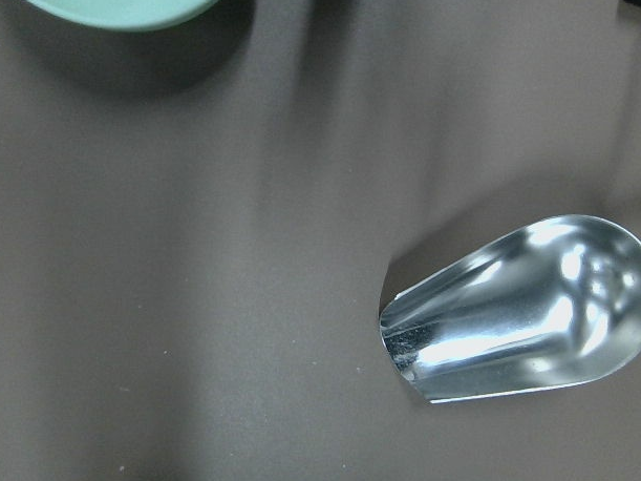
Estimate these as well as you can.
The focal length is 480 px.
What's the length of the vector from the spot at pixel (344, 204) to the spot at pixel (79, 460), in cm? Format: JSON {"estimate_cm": 21.6}
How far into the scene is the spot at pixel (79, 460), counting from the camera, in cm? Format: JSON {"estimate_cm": 28.6}
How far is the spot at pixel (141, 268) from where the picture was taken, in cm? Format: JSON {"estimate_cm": 27.3}
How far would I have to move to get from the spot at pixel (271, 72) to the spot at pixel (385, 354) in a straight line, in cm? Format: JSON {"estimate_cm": 17.5}
